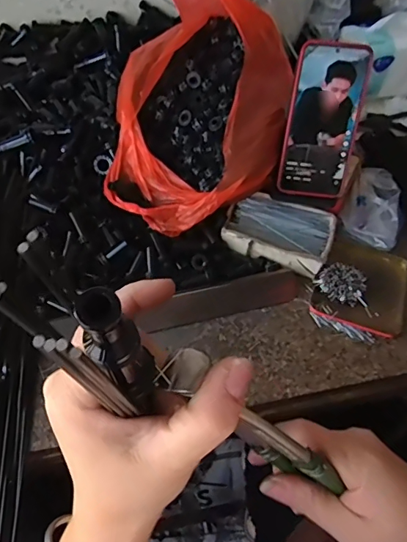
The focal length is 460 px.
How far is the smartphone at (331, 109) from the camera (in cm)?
52.8
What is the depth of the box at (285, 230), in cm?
56.9
